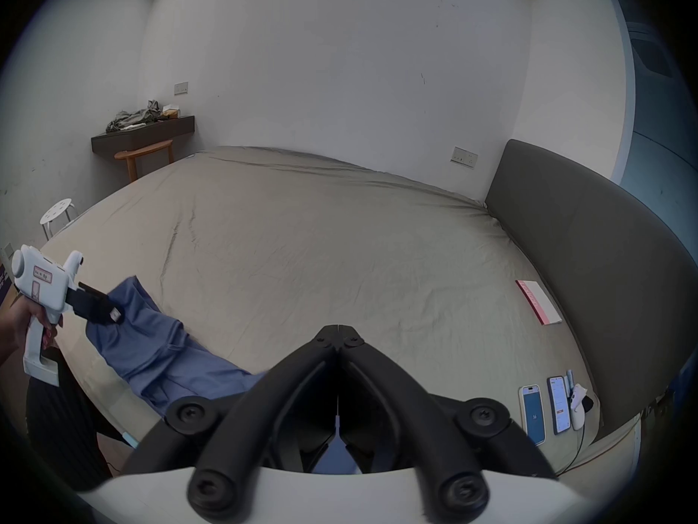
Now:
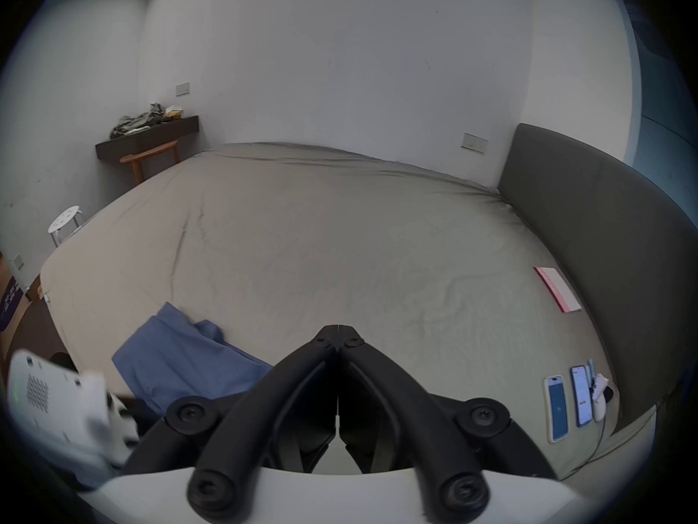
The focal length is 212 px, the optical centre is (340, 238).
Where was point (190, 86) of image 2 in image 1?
[188, 86]
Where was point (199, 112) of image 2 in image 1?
[195, 113]
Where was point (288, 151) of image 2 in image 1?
[281, 157]
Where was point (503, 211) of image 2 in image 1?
[488, 224]
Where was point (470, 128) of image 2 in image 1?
[460, 142]
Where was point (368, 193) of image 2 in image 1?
[355, 203]
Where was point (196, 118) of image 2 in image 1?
[193, 118]
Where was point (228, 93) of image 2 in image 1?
[225, 96]
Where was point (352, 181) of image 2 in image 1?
[341, 191]
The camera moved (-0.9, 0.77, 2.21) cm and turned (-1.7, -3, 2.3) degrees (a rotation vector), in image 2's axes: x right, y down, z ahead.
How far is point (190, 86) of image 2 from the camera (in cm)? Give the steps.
In image 1: (188, 86)
Lens distortion: too large to triangulate
Depth by eye: about 112.0 cm
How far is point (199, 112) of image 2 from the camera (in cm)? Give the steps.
In image 1: (195, 113)
Lens distortion: too large to triangulate
Depth by eye: about 125.2 cm
